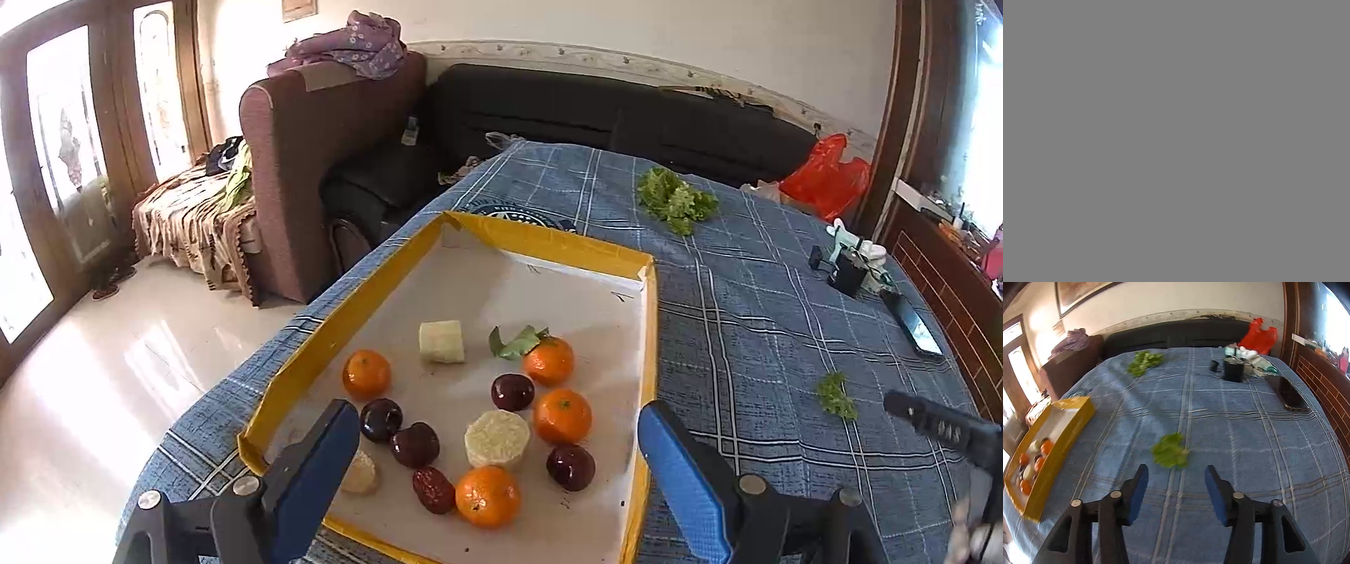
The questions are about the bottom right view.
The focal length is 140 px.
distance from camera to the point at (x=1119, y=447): 22.3 centimetres
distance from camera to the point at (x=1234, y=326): 107.8 centimetres
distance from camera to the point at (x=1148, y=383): 36.4 centimetres
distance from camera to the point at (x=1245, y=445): 19.7 centimetres
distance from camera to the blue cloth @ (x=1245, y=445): 19.8 centimetres
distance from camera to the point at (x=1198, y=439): 21.8 centimetres
